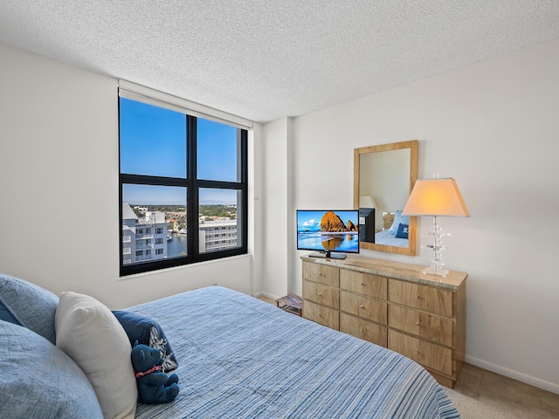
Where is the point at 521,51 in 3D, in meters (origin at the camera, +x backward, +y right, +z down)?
(-2.09, 1.89, -1.23)

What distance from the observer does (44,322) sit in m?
1.06

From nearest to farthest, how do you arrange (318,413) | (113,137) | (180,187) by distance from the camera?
(318,413) < (113,137) < (180,187)

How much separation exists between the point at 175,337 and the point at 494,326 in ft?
8.14

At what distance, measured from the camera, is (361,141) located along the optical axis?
120 inches

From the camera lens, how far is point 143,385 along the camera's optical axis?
1053mm

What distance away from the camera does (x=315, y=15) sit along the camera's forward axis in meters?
1.71

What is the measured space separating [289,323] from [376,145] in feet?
6.88

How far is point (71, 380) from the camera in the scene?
2.55 ft

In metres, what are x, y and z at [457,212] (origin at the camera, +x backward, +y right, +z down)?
(-2.03, 1.35, 0.02)

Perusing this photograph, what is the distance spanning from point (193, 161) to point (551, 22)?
3.34 meters

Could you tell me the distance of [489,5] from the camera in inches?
64.1

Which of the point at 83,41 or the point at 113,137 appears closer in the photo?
the point at 83,41

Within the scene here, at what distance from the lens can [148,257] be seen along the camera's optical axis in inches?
118

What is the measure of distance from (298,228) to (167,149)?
70.9 inches

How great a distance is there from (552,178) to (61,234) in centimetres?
392

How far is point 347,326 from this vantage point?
2596mm

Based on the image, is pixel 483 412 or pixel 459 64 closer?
pixel 483 412

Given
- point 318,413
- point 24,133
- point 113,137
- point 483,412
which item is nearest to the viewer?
point 318,413

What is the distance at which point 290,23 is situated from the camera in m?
1.78

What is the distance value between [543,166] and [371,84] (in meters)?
1.57

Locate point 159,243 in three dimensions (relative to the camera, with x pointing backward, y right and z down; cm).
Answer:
(-308, -138, 40)

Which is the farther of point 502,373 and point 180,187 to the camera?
point 180,187
